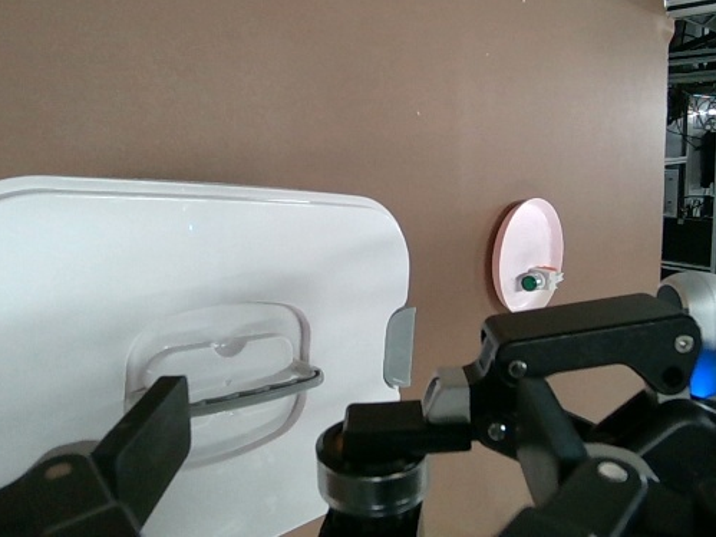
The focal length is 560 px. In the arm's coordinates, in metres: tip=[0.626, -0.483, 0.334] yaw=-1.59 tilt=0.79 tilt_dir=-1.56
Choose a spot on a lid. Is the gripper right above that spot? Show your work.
Lid: at (96, 295)
Going straight down, the gripper lands at: (121, 304)
Gap right in the picture ≈ -0.012 m
Gap up in the picture ≈ 0.008 m
Picture right, in the arm's axes = (cos(yaw), sin(yaw)) = (cos(-1.59), sin(-1.59)) = (-0.019, -1.000)
Picture up, in the arm's axes = (-sin(yaw), cos(yaw)) = (1.000, -0.019)
Move = gap right · picture right + gap up · picture up = -0.012 · (-0.019, -1.000) + 0.008 · (1.000, -0.019) = (0.008, 0.012) m
Target = tip + move = (0.626, -0.483) + (0.008, 0.012) = (0.634, -0.471) m
Distance to move = √(0.008² + 0.012²) = 0.014 m
Lined up (within 0.02 m)? 0.014 < 0.02, so yes
